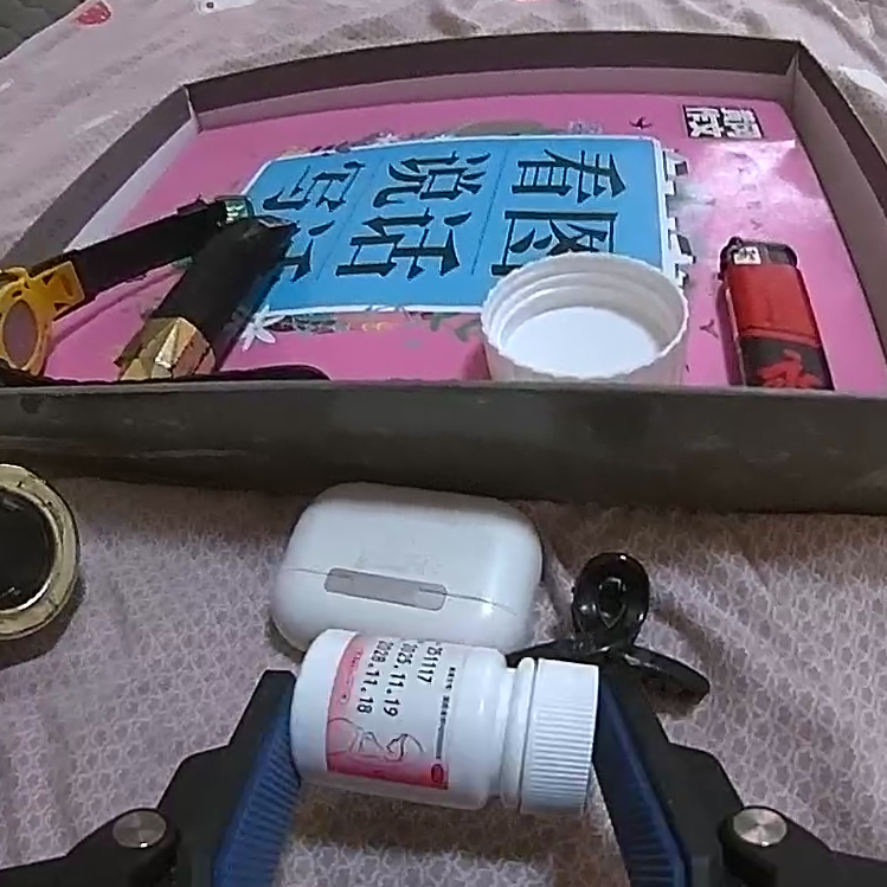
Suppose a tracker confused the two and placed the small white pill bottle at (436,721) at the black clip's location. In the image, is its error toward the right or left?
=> right
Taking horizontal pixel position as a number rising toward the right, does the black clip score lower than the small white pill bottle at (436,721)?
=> no
